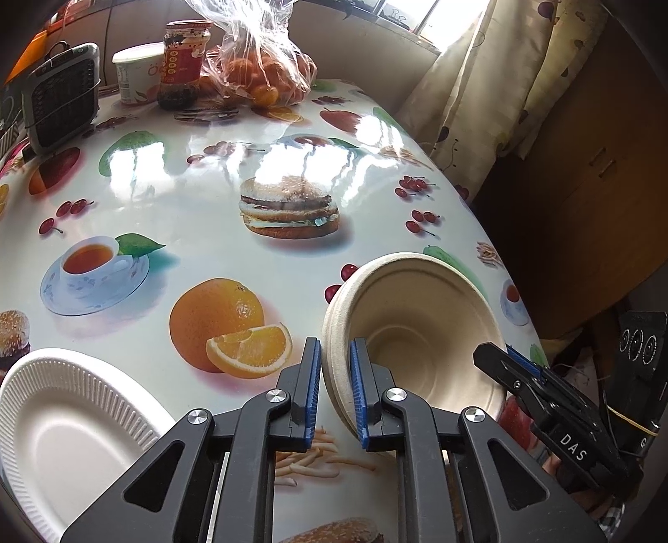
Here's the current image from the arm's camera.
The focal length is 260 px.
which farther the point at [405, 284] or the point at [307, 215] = the point at [307, 215]
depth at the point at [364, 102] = 43 cm
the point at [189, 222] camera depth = 18 cm
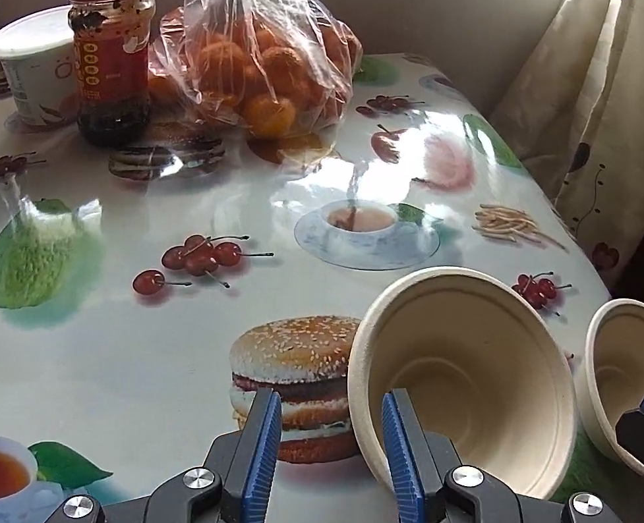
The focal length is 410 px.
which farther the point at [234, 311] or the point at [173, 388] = the point at [234, 311]
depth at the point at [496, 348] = 21 cm
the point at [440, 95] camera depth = 45 cm
